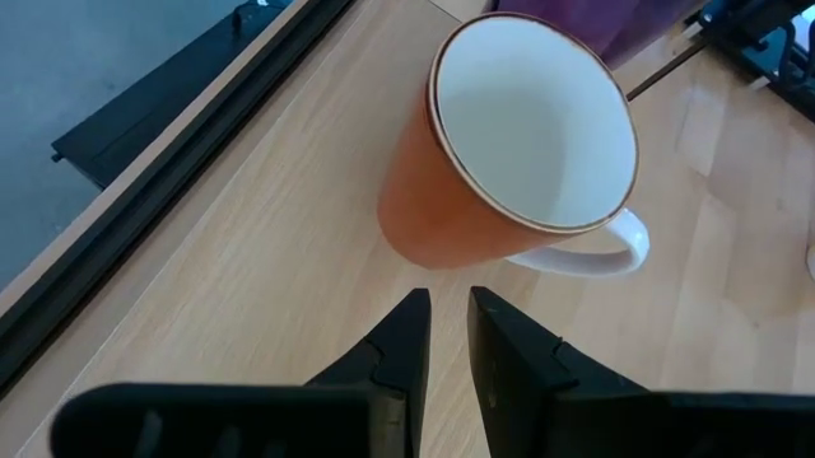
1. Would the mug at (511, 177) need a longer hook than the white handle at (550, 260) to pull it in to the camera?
No.
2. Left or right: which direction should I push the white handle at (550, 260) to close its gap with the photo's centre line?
Left.
